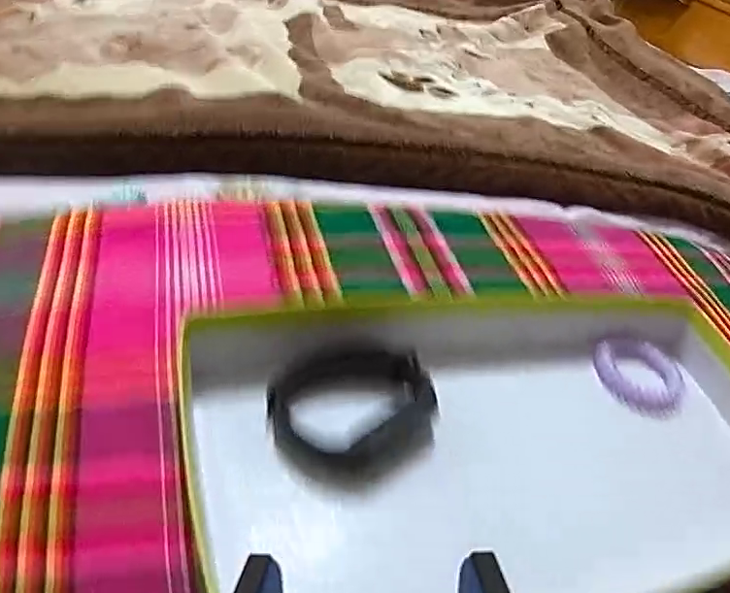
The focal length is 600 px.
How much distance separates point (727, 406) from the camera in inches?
11.21

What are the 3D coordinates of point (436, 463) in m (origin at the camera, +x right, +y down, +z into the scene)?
(0.028, 0.064, 0.225)

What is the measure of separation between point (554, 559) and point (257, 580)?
0.141 meters

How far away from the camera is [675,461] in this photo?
25.0 centimetres

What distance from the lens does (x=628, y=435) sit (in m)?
0.258

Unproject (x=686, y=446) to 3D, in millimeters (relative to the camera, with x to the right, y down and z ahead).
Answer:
(161, 69, 260)

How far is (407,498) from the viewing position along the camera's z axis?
20.9 cm

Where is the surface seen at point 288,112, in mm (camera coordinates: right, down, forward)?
(-68, -171, 529)

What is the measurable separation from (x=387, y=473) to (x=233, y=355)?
7.9 cm

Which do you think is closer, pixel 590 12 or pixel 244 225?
pixel 244 225

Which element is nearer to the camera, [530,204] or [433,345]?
[433,345]

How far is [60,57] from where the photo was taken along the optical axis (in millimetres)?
721

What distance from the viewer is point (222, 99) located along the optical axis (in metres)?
0.659

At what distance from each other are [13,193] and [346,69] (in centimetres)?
61.1

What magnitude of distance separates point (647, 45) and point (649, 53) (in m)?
0.118

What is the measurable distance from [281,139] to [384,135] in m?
0.095

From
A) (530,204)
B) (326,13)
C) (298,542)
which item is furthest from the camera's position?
(326,13)

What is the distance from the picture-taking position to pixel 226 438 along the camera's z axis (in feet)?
0.717

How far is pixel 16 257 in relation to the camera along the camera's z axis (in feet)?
0.947

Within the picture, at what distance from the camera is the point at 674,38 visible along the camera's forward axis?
1.614 m

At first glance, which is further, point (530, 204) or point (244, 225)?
point (530, 204)

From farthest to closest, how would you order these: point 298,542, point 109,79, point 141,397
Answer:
1. point 109,79
2. point 141,397
3. point 298,542

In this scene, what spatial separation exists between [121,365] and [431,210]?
23.1 centimetres
